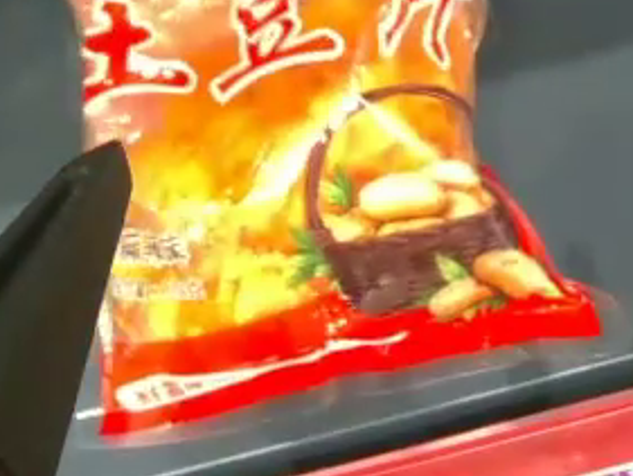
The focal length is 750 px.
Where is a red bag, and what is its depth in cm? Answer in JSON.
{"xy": [298, 125], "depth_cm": 24.3}
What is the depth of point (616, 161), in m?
0.308
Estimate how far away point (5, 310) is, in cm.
8.9
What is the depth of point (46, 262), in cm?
9.7
